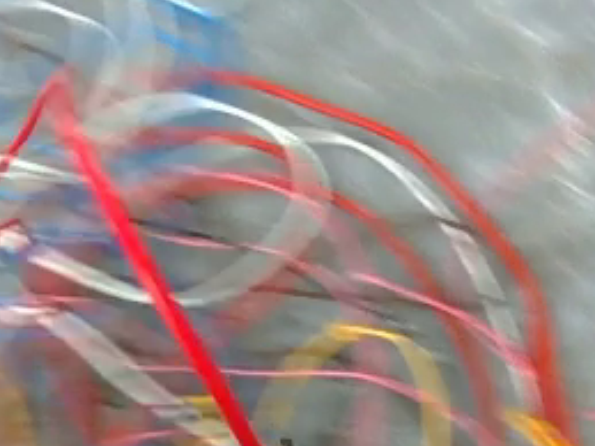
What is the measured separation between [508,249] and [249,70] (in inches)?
4.56

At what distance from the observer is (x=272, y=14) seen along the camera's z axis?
13.28 inches

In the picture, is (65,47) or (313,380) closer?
(313,380)

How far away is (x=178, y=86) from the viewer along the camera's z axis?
1.098ft

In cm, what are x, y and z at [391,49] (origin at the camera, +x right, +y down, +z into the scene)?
(3.2, -5.8, 31.8)

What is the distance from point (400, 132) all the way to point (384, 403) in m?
0.091

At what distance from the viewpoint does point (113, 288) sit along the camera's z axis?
1.009 feet

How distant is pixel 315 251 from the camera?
296 millimetres

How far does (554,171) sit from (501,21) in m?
0.057

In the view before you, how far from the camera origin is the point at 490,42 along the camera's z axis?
30.7cm

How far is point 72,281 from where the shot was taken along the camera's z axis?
0.309 m

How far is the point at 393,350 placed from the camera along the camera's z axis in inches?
10.91

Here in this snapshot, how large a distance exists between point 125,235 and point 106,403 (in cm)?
5.8

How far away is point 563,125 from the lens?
0.949 feet

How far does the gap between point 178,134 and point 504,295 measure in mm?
129

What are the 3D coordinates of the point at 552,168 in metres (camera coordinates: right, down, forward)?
(0.080, -0.016, 0.285)

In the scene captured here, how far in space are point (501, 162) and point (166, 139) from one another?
4.61 inches

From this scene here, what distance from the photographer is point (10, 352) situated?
12.23 inches

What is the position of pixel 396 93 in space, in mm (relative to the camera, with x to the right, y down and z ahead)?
(33, -43, 311)
